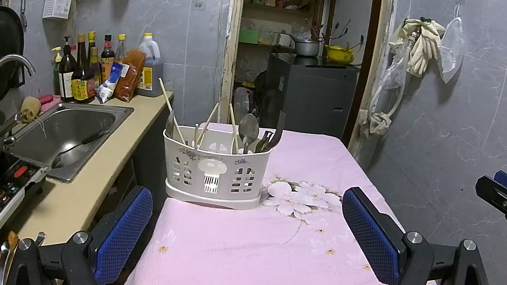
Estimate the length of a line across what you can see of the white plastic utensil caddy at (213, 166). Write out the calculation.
Real span ≈ 17.4 cm
Opposite edges: (165, 159), (263, 175)
Span in pixels = √((263 - 165)² + (175 - 159)²) = 99 px
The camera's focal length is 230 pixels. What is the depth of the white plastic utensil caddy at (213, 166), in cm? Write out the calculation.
Distance from the camera = focal length × real span / span in pixels = 230 × 17.4 / 99 = 40.4 cm
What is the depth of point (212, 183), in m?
0.385
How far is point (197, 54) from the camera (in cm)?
90.5
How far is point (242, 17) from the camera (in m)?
2.048
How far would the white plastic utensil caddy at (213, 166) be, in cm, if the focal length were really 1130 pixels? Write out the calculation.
Distance from the camera = focal length × real span / span in pixels = 1130 × 17.4 / 99 = 198.6 cm
